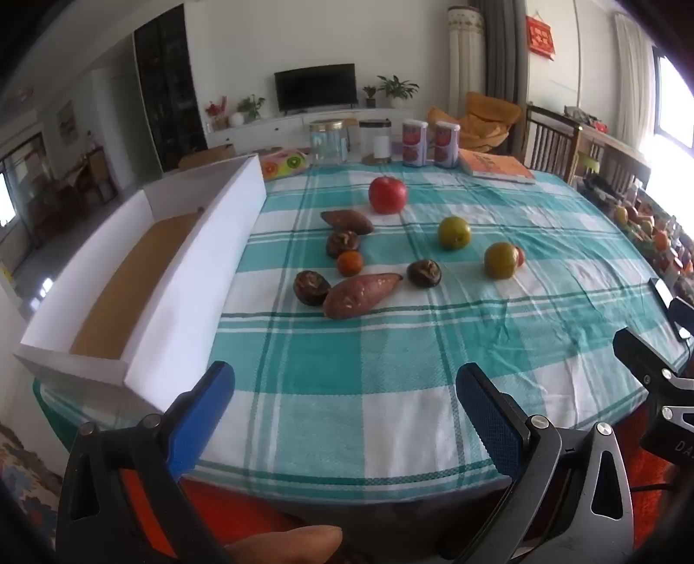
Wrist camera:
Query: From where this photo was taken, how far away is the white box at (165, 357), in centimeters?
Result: 18.0 centimeters
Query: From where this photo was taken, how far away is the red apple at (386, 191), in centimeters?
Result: 41.2 centimeters
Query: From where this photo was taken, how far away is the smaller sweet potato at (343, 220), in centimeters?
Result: 38.7 centimeters
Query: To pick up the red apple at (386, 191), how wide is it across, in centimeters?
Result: 6.4 centimeters
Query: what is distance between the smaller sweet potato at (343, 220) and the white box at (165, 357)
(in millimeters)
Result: 298 millimeters
